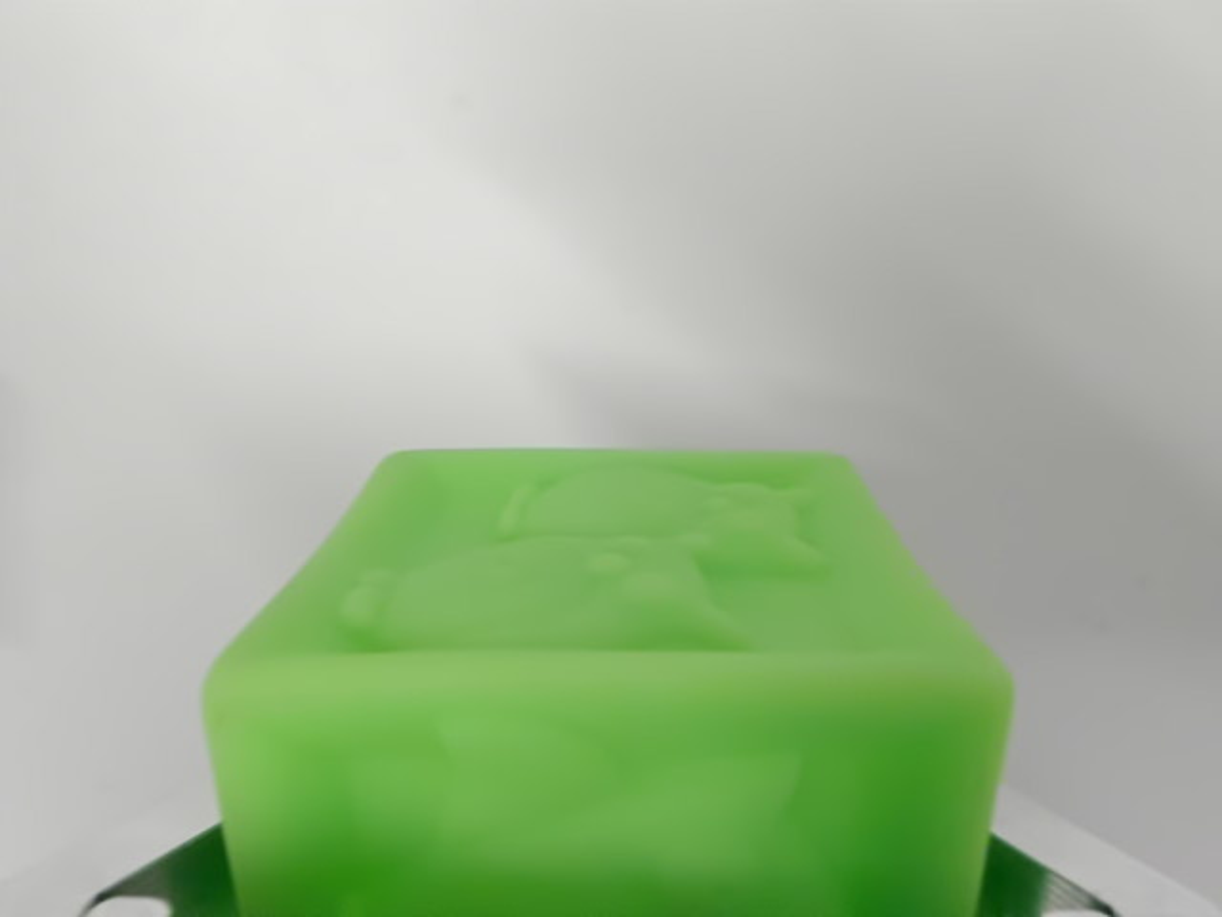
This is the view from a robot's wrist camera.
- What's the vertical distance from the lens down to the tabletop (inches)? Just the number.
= 6.7
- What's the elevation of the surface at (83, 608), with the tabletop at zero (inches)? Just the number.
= 0.0
